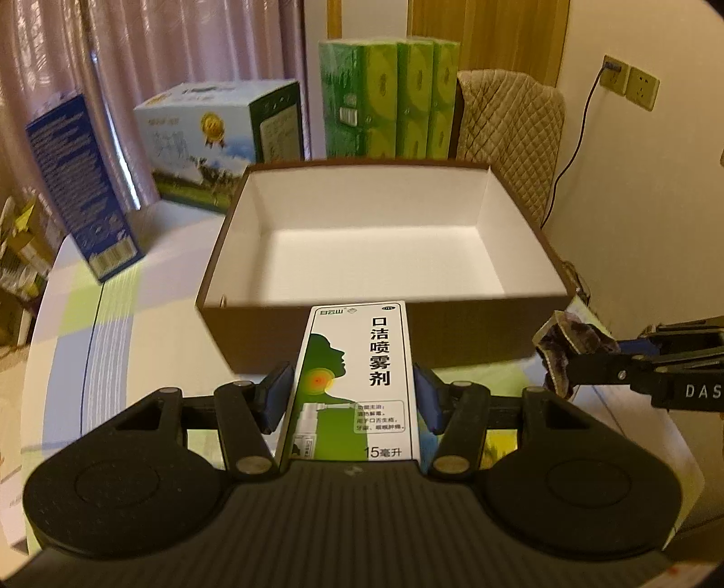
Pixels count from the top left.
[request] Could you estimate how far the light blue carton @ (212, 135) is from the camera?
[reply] 0.421 meters, roughly.
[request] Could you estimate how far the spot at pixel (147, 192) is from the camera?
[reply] 1.289 meters, roughly.
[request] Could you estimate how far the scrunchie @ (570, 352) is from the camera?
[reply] 0.179 meters, roughly.
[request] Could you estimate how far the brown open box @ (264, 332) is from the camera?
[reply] 0.282 meters, roughly.
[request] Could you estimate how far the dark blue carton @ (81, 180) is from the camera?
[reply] 0.323 meters, roughly.
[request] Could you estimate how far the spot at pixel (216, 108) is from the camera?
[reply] 0.386 meters, roughly.
